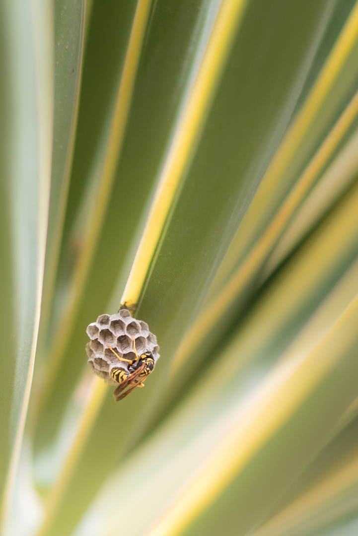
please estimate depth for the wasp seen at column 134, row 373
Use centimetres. 17.3 cm
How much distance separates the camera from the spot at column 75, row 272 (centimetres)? 17.6 cm
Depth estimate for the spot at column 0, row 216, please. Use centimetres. 13.1 cm
